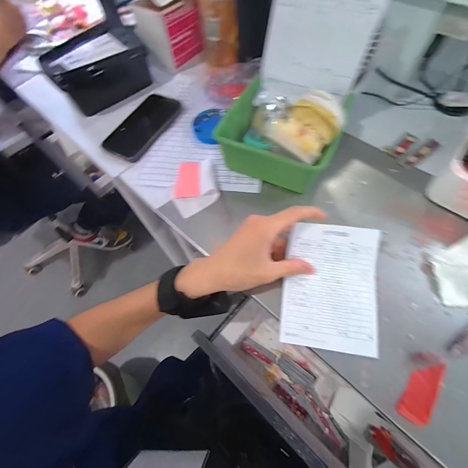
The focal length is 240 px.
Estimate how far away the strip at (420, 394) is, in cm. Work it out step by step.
Edge pixels: (436, 363), (415, 425)
Real size parallel to the image plane ≈ 6.6 cm
Apparent size = √((436 − 415)² + (425 − 363)²) = 65 px
Distance from the camera = focal length × real size / apparent size = 240 × 6.6 / 65 = 24.4 cm
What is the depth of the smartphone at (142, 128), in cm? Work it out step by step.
Edge pixels: (116, 155), (173, 98)
Real size parallel to the image plane ≈ 14.8 cm
Apparent size = √((173 − 116)² + (155 − 98)²) = 81 px
Distance from the camera = focal length × real size / apparent size = 240 × 14.8 / 81 = 43.9 cm
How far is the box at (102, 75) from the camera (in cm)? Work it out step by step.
Edge pixels: (59, 87), (141, 43)
Real size parallel to the image plane ≈ 18.6 cm
Apparent size = √((141 − 59)² + (87 − 43)²) = 93 px
Distance from the camera = focal length × real size / apparent size = 240 × 18.6 / 93 = 48.0 cm
